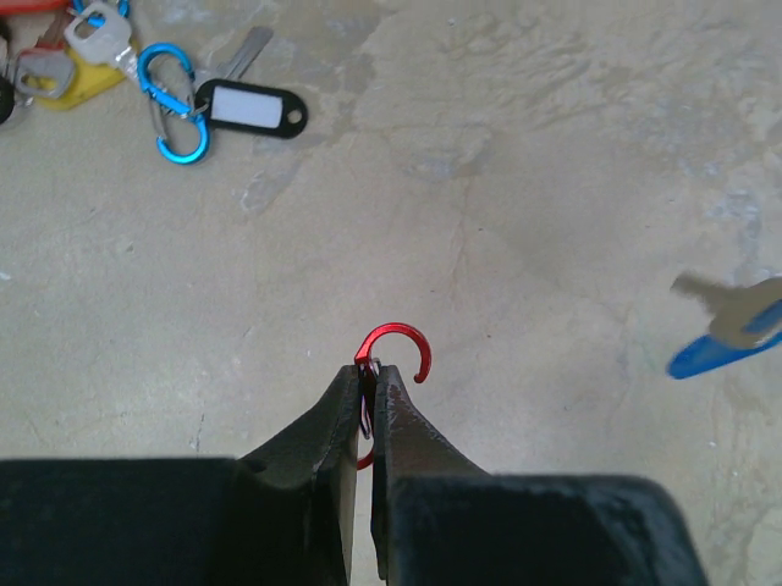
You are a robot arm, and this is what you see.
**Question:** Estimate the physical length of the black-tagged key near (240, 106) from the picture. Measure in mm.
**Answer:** 48

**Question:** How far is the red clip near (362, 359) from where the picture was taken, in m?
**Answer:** 0.145

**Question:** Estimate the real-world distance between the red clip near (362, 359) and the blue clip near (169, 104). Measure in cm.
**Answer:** 14.5

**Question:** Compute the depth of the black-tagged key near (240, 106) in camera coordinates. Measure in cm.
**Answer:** 21.0

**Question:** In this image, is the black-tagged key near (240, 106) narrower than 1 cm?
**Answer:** no

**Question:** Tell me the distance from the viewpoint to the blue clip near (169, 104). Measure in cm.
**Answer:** 20.2

